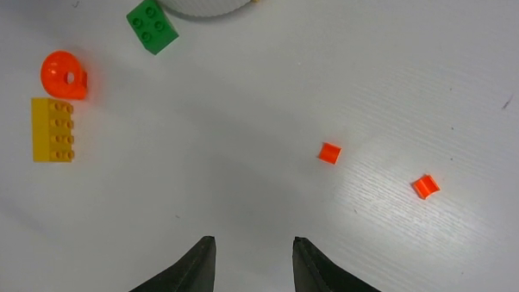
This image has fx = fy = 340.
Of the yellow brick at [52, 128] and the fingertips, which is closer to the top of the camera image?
The yellow brick at [52, 128].

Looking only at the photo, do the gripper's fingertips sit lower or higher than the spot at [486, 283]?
Higher.

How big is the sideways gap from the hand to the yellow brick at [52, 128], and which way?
Left by 20.4 centimeters.

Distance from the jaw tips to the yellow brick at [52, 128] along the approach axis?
19.1 centimeters.

